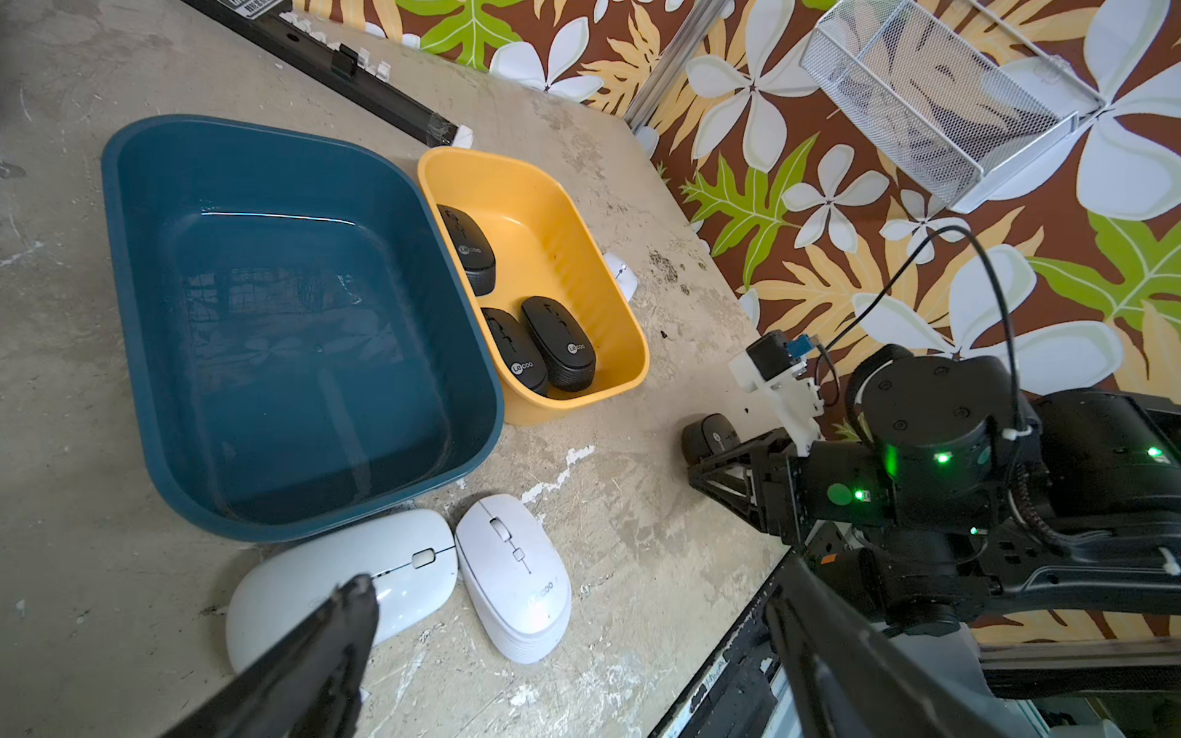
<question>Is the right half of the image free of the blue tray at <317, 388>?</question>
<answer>Yes.</answer>
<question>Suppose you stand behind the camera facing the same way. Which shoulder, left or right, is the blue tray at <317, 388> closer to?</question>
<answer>Left.</answer>
